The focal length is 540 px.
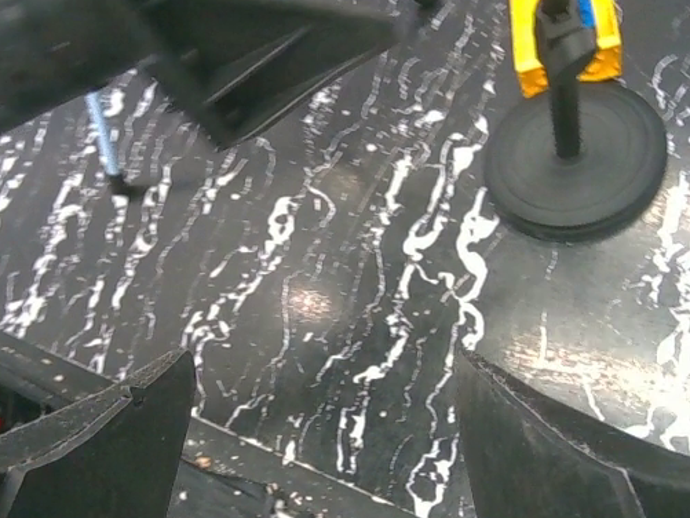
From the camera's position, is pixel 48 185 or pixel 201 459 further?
pixel 48 185

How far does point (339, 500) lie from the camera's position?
364 millimetres

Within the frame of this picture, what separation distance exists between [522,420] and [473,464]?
38 mm

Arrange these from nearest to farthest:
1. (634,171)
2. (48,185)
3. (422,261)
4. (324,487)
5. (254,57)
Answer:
(254,57)
(634,171)
(324,487)
(422,261)
(48,185)

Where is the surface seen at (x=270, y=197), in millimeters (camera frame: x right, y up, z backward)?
(-67, 54, -486)

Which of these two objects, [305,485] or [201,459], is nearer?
[305,485]

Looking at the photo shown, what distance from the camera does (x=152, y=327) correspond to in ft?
1.612

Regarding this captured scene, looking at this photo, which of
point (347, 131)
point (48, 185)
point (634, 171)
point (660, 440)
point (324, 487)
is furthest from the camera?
point (48, 185)

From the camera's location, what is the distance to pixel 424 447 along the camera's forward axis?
35.1cm

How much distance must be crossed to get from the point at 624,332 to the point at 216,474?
1.013 ft

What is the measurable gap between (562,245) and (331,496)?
232mm

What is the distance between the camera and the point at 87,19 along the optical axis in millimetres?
211

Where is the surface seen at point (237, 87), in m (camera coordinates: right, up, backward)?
(-0.042, 0.067, -0.215)

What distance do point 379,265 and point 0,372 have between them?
1.470 ft

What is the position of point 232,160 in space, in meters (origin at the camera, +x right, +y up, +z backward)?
(-0.109, 0.095, -0.524)

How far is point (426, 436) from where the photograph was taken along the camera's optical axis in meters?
0.353

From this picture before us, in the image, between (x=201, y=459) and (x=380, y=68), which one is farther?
(x=380, y=68)

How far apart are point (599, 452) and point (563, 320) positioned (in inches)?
11.20

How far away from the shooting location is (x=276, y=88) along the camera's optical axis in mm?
221

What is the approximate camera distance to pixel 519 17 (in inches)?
16.38

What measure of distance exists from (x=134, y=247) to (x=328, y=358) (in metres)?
0.258

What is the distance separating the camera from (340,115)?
486 mm

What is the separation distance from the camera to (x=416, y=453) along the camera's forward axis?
0.351m
